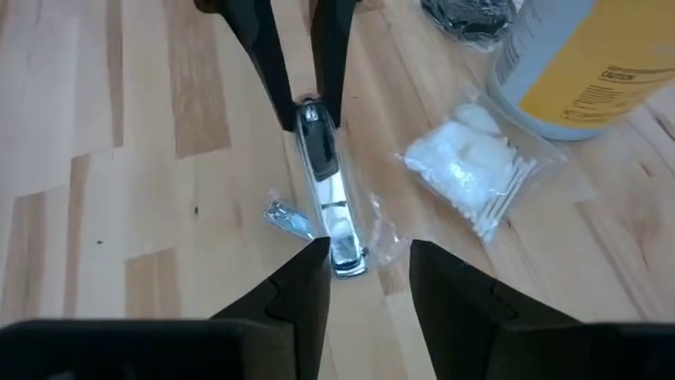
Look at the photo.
If a divider is placed between the cotton swabs seen at (470, 168) and the canister seen at (591, 63), on which side of it in the image does the canister seen at (591, 63) end up, left or right? Answer: right
If a zoomed-in crop is centered on the cotton swabs seen at (470, 168) and I want it on the canister seen at (591, 63) instead, which way do I slide the crop, right or left? Answer: right
With scissors working up from the picture's bottom, which of the canister seen at (591, 63) or the cotton swabs seen at (470, 168) do they reach first? Answer: the cotton swabs
